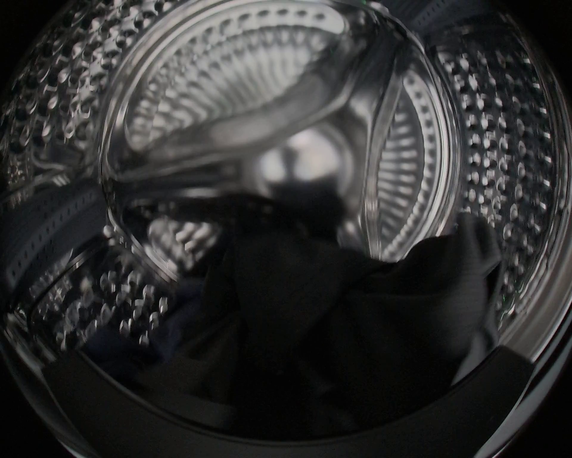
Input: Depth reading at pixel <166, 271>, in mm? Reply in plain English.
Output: Pixel <166, 271> sits 186 mm from the camera.
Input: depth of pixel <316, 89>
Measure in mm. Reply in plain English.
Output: In this image, the depth of pixel <316, 89> is roughly 96 mm.
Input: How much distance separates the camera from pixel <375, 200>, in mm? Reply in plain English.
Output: The camera's distance to pixel <375, 200> comes out to 149 mm.
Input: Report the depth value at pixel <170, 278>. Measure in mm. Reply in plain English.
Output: Pixel <170, 278> lies at roughly 189 mm from the camera.
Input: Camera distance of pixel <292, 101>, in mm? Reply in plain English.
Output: The range from the camera to pixel <292, 101> is 102 mm.
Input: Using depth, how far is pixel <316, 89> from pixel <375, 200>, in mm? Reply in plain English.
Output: A straight line from pixel <316, 89> to pixel <375, 200> would be 120 mm long.
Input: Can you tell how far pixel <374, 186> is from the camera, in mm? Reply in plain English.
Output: From the viewpoint of this photo, pixel <374, 186> is 142 mm away.
